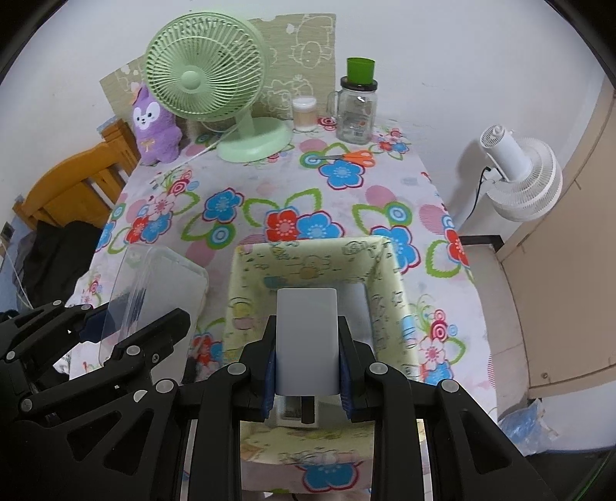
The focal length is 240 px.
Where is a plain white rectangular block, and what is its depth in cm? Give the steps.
Pixel: (307, 313)
Opposite edges: (276, 342), (338, 342)
Size in pixels = 338 - 276 = 62 px
True size ~ 2.5 cm
Depth = focal length * true size / size in pixels = 240 * 2.5 / 62 = 9.7 cm
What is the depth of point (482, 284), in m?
1.046
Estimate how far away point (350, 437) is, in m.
0.167
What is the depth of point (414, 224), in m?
0.347
